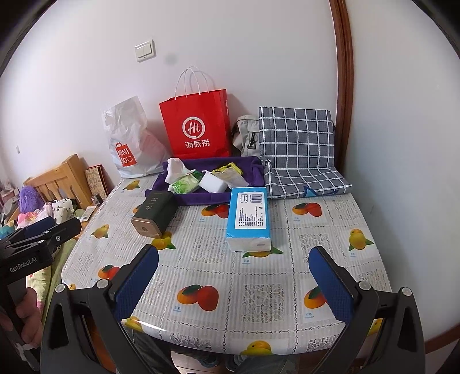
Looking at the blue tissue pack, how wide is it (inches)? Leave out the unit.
3.4

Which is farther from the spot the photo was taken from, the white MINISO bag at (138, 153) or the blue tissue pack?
white MINISO bag

